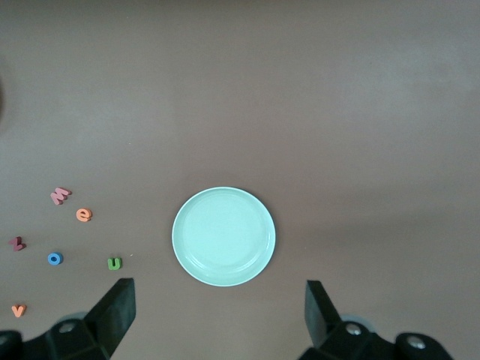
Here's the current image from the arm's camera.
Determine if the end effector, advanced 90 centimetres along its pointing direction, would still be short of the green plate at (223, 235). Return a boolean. false
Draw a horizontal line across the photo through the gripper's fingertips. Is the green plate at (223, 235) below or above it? above
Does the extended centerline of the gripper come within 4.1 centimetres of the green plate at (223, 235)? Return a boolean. false
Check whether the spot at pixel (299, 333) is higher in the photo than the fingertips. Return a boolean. false
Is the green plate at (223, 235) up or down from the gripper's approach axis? down
